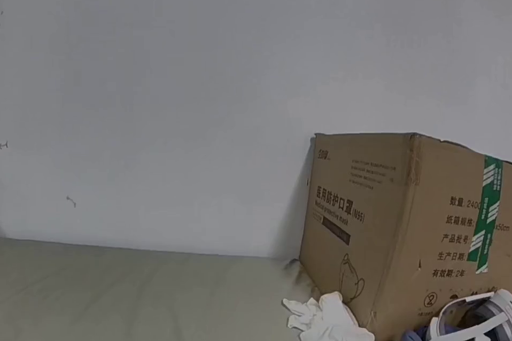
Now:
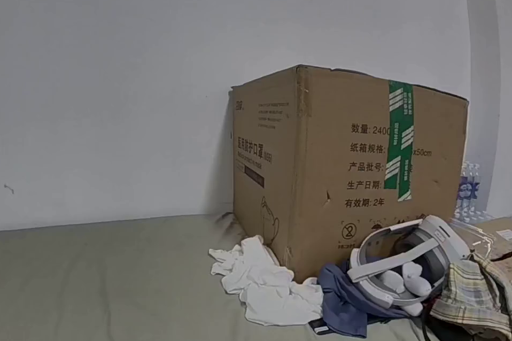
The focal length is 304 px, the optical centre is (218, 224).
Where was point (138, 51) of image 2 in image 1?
[226, 83]
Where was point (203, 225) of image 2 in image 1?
[272, 271]
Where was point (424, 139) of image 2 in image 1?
[506, 214]
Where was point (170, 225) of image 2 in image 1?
[238, 266]
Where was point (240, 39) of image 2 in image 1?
[327, 86]
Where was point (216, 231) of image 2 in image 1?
[286, 278]
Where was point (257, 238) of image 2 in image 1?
[337, 295]
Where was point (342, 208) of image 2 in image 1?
[429, 277]
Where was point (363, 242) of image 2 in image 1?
[441, 311]
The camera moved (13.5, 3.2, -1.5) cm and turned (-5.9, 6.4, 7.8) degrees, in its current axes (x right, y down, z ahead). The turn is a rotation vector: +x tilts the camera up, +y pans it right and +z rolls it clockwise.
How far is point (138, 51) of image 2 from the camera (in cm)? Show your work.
In image 1: (226, 83)
Lens distortion: too large to triangulate
Depth by eye ≈ 98.1 cm
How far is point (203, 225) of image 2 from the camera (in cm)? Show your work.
In image 1: (272, 271)
Lens distortion: small
Without the rotation = (272, 271) rotated by (5.9, -6.4, -7.8) degrees = (241, 234)
Parallax in x = 241 − 203 = 38 px
Pixels from centre = 241 − 218 = 23 px
Depth = (focal length × move right − pixels from centre × move ahead) / parallax = (304 × 13.5 − 23 × (-1.5)) / 38 = (4104 − (-34.5)) / 38 = 4138.5 / 38 = 108.9 cm
